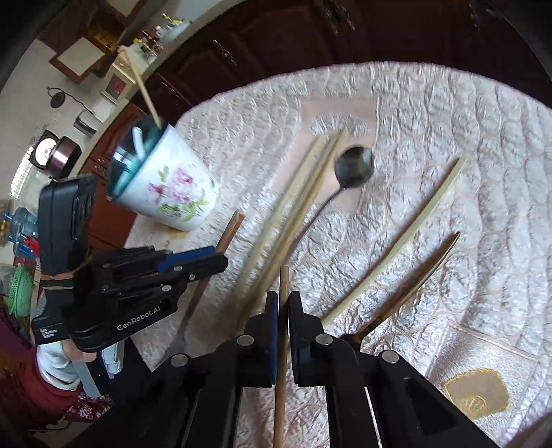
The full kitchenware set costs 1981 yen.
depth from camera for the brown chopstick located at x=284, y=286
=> About 127 mm
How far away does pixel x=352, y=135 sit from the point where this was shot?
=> About 188 mm
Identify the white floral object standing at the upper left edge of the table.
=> It is a cup for holding utensils.
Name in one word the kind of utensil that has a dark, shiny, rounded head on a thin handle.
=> Spoon
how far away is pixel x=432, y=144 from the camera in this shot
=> About 139 mm
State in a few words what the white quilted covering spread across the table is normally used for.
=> Covering and protecting a table
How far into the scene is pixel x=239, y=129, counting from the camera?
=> About 285 mm
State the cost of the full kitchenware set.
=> The full kitchenware set costs 1981 yen.
